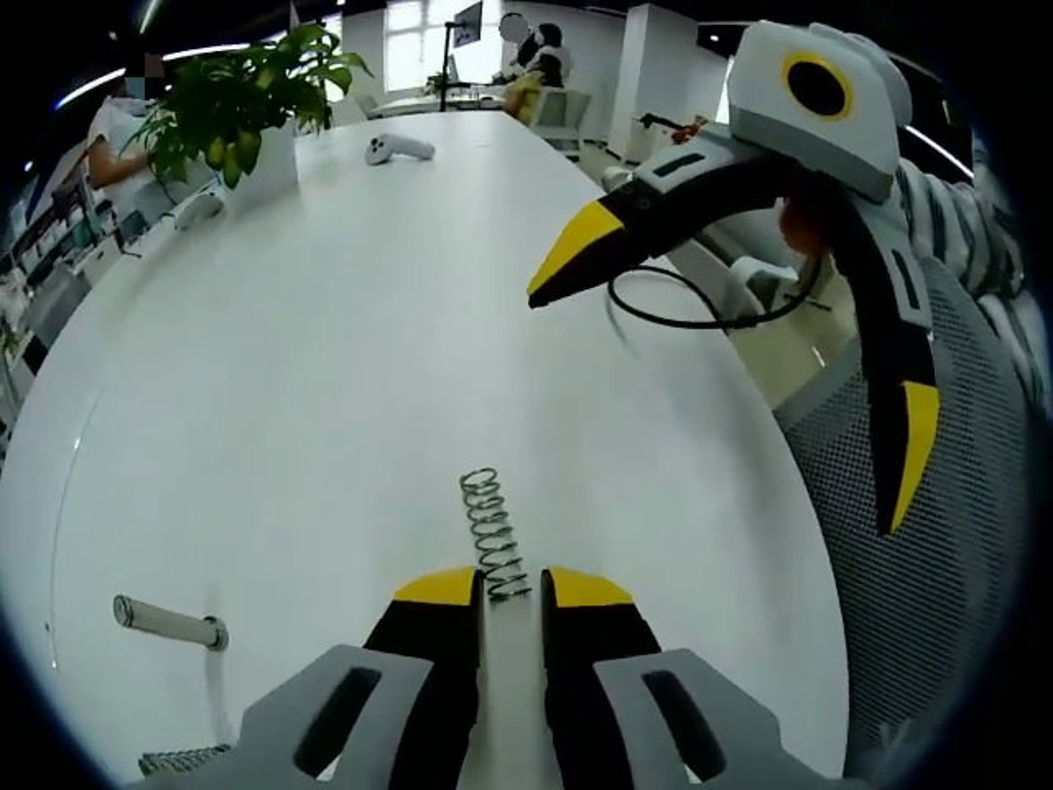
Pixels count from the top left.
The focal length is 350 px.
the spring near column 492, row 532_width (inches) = 0.7
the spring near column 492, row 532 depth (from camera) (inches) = 5.2
